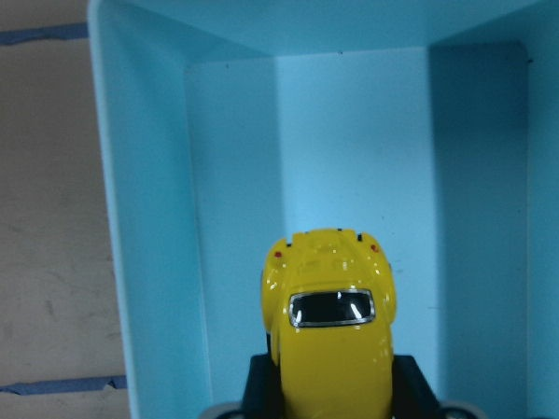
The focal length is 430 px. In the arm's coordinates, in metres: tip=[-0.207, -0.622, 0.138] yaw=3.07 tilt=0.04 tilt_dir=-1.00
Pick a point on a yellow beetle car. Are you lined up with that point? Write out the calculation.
Yellow beetle car: pixel (328, 294)
Where the gripper would land: (333, 383)
Gap right in the image ≈ -0.003 m
Gap up in the image ≈ 0.038 m
Image right, in the arm's axes = (cos(yaw), sin(yaw)) = (cos(3.07), sin(3.07)) = (-0.997, 0.072)
Image up, in the arm's axes = (-sin(yaw), cos(yaw)) = (-0.072, -0.997)
Move = gap right × image right + gap up × image up = -0.003 × (-0.997, 0.072) + 0.038 × (-0.072, -0.997) = (0.000, -0.038) m
Target = tip + move = (-0.207, -0.622) + (0.000, -0.038) = (-0.207, -0.660) m
Length of the move = √(0.000² + (-0.038)²) = 0.038 m
Lined up (within 0.02 m)? 0.038 ≥ 0.02, so no
